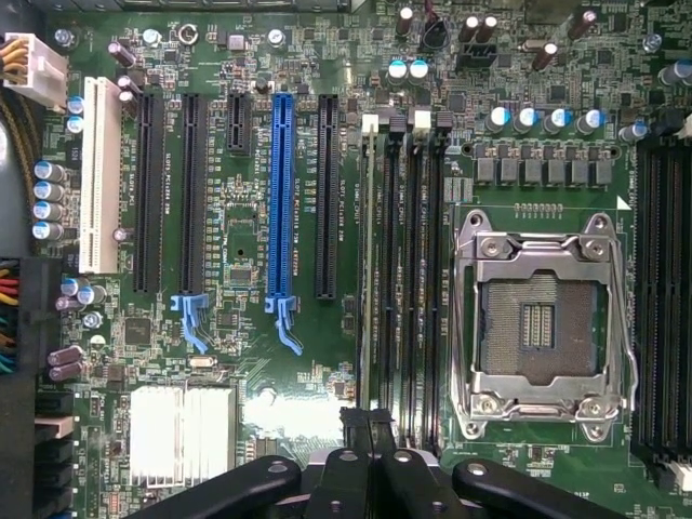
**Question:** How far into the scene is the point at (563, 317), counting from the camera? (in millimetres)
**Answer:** Estimated at 188 millimetres.

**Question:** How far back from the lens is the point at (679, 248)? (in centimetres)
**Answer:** It's about 18.9 centimetres away.

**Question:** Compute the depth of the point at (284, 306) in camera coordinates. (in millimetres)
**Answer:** The point at (284, 306) sits about 183 millimetres away.

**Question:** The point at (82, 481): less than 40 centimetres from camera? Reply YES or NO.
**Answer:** YES

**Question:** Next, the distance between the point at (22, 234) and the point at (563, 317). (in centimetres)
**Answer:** About 24.8 centimetres.

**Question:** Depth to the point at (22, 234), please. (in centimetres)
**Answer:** Looks like 19.3 centimetres.

